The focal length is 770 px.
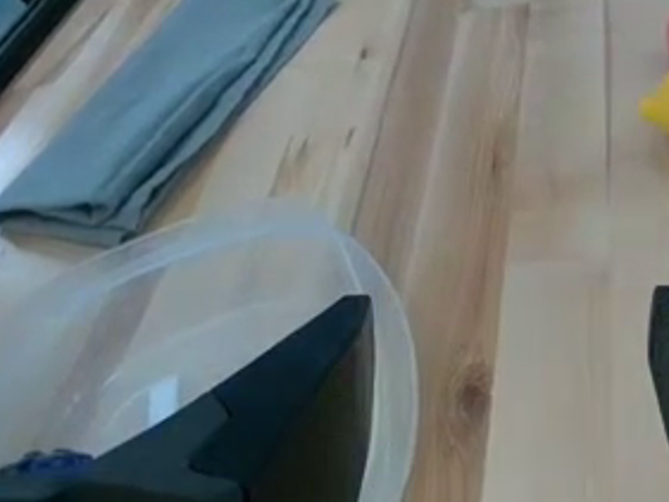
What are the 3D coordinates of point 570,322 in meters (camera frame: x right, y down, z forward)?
(0.093, 0.028, 0.298)

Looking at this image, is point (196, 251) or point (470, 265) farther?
point (196, 251)

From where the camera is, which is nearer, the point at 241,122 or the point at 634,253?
the point at 634,253

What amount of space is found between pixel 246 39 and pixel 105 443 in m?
0.279

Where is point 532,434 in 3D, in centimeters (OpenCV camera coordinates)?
(7.1, 6.5, 27.4)

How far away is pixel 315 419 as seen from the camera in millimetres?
77

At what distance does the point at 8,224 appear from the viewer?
477 mm

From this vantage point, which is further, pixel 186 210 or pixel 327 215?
pixel 186 210

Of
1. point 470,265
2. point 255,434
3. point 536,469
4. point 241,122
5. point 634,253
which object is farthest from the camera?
point 241,122

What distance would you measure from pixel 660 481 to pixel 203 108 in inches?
13.11

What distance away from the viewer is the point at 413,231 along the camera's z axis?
361 mm

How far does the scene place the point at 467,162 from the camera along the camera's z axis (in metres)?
0.377

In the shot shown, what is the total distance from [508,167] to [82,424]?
0.734ft

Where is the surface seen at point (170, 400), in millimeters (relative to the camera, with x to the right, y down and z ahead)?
(-68, 63, 346)

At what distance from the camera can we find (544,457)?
26.8 centimetres

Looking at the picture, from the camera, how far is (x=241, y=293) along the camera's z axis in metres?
0.375

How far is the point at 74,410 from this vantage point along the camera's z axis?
0.366m

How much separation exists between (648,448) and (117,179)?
0.298 meters

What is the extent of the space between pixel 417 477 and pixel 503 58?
245 mm

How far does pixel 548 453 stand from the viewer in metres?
0.268

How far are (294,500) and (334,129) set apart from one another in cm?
37.3

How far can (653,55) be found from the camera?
37.9cm

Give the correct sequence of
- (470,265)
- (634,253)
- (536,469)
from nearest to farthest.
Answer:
(536,469) < (634,253) < (470,265)
